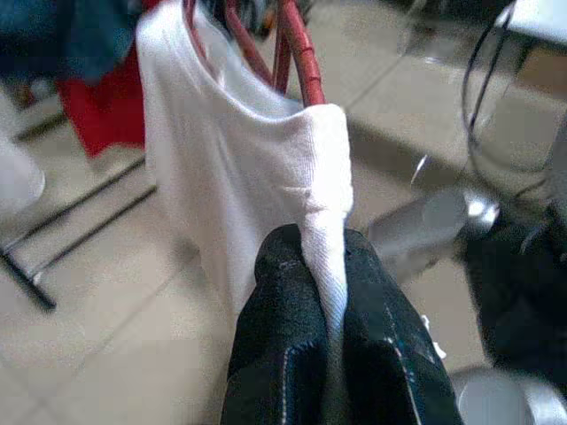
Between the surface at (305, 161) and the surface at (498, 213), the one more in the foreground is the surface at (305, 161).
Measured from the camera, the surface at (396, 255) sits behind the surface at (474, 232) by 3.0 inches.
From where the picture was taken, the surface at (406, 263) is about 18.9 inches away.
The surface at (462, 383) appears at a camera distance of 12.4 inches.
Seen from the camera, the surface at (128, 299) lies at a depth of 38.1 inches.
